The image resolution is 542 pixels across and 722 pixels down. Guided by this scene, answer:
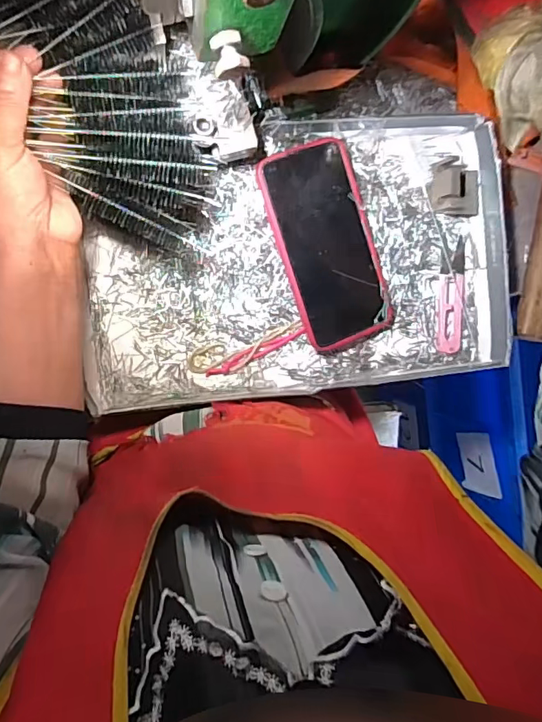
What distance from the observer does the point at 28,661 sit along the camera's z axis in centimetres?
21.7

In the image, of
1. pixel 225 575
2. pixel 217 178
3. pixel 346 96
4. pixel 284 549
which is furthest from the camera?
pixel 346 96

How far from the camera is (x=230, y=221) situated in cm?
38.7

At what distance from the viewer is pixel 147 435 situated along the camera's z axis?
38.8 centimetres

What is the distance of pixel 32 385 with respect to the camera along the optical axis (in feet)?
0.944

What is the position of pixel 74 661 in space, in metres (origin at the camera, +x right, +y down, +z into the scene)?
(-0.085, 0.129, 0.218)

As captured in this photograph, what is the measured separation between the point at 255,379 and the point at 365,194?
0.182 metres

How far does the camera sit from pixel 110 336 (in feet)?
1.278

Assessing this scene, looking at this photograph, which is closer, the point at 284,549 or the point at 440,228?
the point at 284,549

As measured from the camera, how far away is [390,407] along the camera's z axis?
67.5 centimetres

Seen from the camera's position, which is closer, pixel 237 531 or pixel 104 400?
pixel 237 531

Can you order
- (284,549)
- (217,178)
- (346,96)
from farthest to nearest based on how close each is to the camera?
(346,96) > (217,178) > (284,549)

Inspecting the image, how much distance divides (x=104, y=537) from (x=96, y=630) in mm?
65

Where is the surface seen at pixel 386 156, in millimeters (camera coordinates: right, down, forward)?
(99, -178, 429)

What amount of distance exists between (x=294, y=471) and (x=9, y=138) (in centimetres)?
25.0

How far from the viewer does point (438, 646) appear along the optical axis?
20.9 cm

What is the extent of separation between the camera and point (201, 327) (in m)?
0.405

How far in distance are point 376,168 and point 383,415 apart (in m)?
0.339

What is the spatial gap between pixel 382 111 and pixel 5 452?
0.398 m

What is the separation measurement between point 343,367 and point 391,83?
0.252 m

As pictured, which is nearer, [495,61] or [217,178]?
[495,61]

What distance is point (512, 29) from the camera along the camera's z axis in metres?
0.278

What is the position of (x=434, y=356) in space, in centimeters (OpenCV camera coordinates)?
(14.5, -0.6, 45.8)
